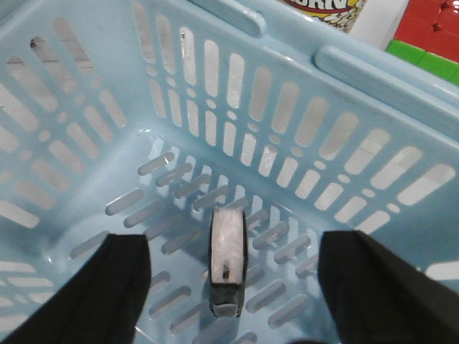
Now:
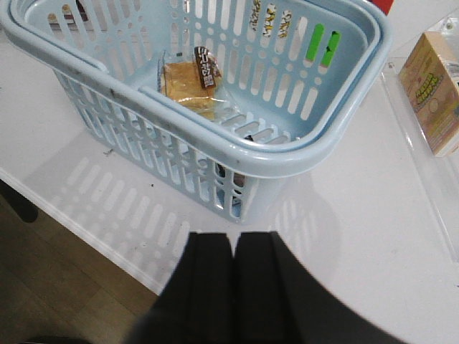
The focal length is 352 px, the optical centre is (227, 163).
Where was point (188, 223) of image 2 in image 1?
out of view
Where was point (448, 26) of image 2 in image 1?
out of view
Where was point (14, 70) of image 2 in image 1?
out of view
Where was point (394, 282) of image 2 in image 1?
out of view
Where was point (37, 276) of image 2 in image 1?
hidden
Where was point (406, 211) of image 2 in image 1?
out of view
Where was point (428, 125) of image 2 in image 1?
out of view
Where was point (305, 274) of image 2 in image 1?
on the gripper
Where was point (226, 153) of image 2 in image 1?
out of view
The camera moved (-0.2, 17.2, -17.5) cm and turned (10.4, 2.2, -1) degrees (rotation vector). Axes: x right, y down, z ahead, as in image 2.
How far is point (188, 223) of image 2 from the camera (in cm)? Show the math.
Same point in image 1: out of view, so can't triangulate
Depth by eye ≈ 40.3 cm
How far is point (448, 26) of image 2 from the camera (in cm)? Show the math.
Same point in image 1: out of view, so can't triangulate
Depth by eye ≈ 49.4 cm
